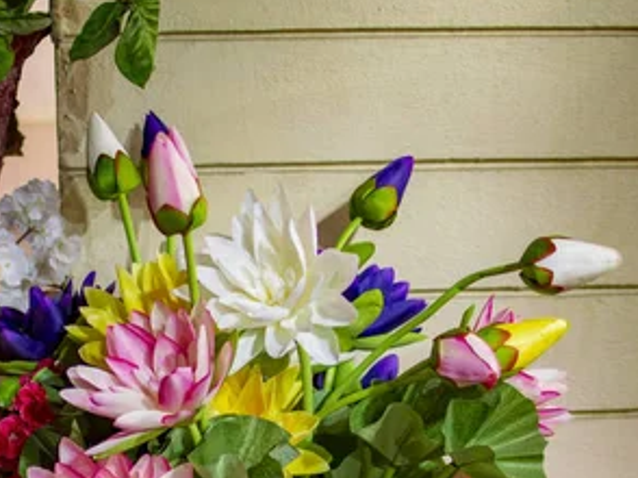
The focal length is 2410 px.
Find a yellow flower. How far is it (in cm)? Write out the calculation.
Position in the image: (276, 411)
Opposite edges: (246, 368), (307, 474)
Apparent span = √((307 - 246)² + (474 - 368)²) = 122 px
Actual span ≈ 9.4 cm
Depth = focal length × actual span / apparent span = 2410 × 9.4 / 122 = 185.7 cm
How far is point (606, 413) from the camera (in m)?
2.193
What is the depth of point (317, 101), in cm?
209.2
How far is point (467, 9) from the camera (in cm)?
209.1
